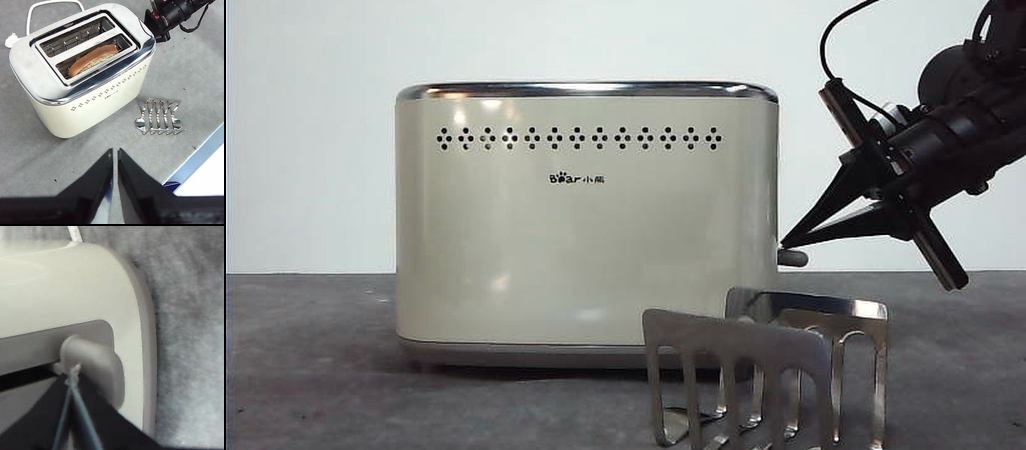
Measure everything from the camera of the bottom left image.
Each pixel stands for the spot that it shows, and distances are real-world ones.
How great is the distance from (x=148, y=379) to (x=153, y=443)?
10.2 cm

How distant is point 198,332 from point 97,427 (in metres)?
0.092

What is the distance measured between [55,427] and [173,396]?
11.0 cm

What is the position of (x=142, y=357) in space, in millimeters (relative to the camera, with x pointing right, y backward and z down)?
(15, -179, 10)

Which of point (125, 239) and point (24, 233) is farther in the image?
point (24, 233)

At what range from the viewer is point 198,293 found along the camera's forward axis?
0.161 meters

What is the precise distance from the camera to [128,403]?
0.182 m

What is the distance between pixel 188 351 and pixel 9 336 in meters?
0.089

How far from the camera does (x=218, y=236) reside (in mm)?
147

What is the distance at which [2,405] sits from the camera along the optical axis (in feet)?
0.445

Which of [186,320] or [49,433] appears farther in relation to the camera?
[186,320]

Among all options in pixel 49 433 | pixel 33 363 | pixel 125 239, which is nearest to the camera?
pixel 49 433

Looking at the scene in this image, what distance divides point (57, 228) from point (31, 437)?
180 millimetres

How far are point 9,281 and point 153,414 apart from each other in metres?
0.111

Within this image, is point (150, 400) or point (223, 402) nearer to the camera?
point (223, 402)

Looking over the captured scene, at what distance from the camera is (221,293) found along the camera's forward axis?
0.153 metres

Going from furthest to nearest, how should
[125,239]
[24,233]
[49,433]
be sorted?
[24,233] → [125,239] → [49,433]

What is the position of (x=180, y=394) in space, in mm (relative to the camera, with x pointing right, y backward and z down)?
(35, -184, 29)

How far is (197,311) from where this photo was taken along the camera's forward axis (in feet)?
0.538

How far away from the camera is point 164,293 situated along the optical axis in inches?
6.93

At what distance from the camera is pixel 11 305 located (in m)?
0.132

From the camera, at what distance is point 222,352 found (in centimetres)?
16.0

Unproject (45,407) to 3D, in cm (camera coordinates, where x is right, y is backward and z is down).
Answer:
(-1.9, -9.8, 2.0)
